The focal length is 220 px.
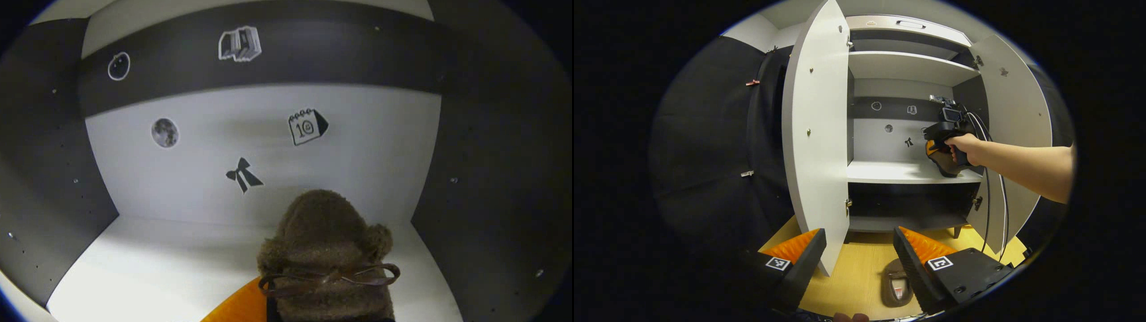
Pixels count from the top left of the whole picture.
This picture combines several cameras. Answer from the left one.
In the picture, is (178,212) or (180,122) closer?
(180,122)

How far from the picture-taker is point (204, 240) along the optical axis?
0.844 ft

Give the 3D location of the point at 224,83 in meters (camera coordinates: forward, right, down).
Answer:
(0.214, -0.066, -0.098)

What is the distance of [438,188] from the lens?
21.2 cm

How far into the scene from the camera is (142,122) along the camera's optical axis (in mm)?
230

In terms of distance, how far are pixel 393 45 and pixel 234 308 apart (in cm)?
29.7

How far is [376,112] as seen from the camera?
0.722 ft

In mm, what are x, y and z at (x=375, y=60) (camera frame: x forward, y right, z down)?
(196, 98, -128)

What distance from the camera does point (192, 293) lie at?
168mm

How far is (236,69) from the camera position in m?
0.208

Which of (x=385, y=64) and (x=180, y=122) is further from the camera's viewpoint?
(x=180, y=122)

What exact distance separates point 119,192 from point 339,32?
410 mm

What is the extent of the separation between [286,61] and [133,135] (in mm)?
227

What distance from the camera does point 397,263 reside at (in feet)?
0.663

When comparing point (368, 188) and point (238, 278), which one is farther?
point (368, 188)

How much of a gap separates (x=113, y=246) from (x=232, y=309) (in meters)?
0.275

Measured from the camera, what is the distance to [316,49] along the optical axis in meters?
0.197
